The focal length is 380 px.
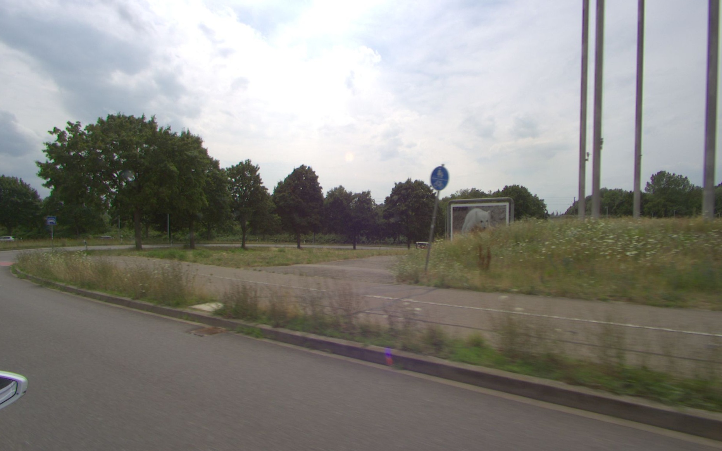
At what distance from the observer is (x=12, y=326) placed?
242 inches

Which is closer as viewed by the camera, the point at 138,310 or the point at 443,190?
the point at 138,310

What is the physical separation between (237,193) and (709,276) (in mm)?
54908

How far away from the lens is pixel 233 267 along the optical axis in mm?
13708

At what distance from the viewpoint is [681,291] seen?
21.8ft

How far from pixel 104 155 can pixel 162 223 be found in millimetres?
31774

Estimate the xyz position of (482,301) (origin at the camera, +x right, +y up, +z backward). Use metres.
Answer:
(2.28, -1.37, -7.11)

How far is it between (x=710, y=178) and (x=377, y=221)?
55.7m

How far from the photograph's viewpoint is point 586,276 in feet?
28.7

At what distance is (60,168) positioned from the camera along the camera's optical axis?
3663 cm

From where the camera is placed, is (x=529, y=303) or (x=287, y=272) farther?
(x=287, y=272)

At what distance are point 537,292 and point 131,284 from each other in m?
8.47

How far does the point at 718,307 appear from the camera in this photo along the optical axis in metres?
6.04

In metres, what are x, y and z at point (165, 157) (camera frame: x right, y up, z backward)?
(-17.90, 5.96, -35.13)

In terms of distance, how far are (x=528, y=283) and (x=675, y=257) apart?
14.6 ft

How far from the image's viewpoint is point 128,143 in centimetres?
3302

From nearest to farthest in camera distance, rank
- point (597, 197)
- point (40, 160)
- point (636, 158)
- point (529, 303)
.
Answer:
point (529, 303) < point (597, 197) < point (636, 158) < point (40, 160)

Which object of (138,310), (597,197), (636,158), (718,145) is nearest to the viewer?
(138,310)

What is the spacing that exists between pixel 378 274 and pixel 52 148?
33739mm

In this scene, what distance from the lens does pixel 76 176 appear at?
31.5m

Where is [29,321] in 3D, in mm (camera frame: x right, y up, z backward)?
(-5642, -1571, -6499)

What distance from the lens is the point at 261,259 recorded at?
16734 mm

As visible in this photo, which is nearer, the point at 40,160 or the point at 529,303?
the point at 529,303
